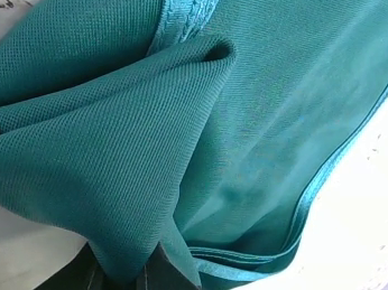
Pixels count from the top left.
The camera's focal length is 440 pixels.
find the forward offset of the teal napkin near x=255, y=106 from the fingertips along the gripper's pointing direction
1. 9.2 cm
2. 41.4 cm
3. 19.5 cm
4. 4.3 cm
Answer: 4. 4.3 cm
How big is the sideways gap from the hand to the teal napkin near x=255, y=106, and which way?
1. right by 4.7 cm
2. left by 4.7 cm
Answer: 1. right by 4.7 cm
